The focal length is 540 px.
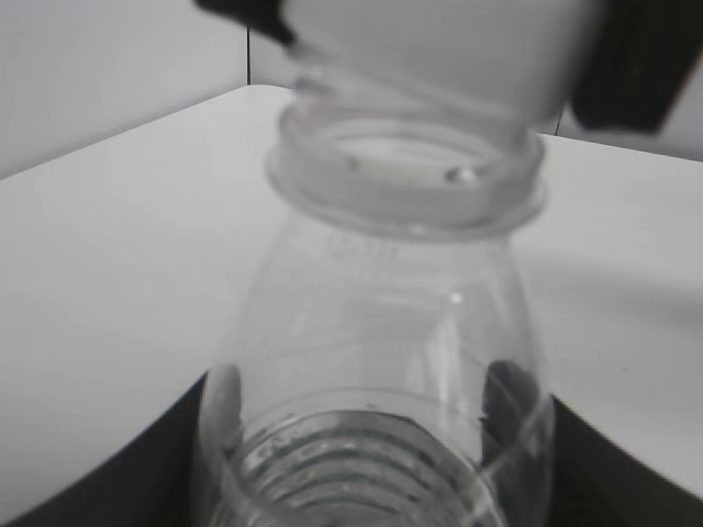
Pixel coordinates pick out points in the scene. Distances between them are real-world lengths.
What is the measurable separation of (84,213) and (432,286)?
9.56 inches

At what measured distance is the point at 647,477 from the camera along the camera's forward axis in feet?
0.250

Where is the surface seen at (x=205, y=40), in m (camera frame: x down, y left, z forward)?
(-0.228, 0.162, 0.604)

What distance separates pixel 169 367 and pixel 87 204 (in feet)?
0.595

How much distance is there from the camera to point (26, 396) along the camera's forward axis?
23.9 cm

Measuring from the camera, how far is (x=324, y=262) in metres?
0.352

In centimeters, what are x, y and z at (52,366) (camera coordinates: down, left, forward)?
(5.7, 14.0, 25.6)

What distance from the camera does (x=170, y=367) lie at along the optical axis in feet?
0.861

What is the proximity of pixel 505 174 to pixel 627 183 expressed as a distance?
11.9 centimetres

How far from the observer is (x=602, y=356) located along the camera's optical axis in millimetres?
301

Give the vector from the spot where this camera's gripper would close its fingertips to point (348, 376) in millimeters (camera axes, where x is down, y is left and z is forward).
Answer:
(30, 4, 149)

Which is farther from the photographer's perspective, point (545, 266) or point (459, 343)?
point (545, 266)

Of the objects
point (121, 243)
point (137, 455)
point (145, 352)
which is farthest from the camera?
point (121, 243)

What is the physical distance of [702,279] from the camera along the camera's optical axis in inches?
14.94

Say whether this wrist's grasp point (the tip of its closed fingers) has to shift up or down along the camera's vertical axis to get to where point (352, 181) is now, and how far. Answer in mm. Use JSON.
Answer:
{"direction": "up", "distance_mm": 88}

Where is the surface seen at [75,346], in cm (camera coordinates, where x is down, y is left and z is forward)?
(5.0, 13.6, 26.8)

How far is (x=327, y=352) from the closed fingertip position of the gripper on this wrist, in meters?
0.164

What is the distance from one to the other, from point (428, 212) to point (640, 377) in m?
0.189

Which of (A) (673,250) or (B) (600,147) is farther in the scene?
(B) (600,147)

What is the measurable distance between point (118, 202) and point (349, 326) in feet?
0.677

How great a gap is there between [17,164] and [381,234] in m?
0.297

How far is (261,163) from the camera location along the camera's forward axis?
0.478m

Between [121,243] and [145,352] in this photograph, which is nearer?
[145,352]

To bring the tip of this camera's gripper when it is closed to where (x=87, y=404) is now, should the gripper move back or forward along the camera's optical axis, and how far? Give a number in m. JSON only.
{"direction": "forward", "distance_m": 0.119}

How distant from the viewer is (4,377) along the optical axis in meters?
0.247

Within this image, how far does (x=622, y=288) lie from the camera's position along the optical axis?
1.182ft

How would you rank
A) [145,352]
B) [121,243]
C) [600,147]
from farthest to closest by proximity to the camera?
[600,147], [121,243], [145,352]
